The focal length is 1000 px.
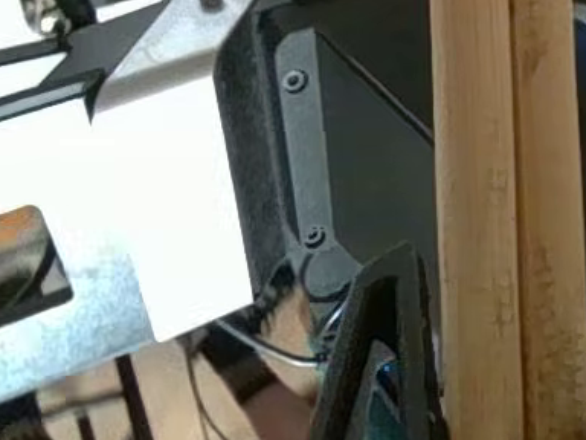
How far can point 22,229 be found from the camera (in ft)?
1.314

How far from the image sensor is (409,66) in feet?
1.230

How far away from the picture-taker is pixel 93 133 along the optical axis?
0.384 metres

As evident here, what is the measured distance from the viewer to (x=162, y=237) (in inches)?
16.79

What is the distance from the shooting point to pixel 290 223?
18.41 inches

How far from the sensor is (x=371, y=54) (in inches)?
15.08

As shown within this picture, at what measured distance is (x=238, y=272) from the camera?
45.4 centimetres

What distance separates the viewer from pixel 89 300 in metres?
0.433

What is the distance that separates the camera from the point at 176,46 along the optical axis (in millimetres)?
394
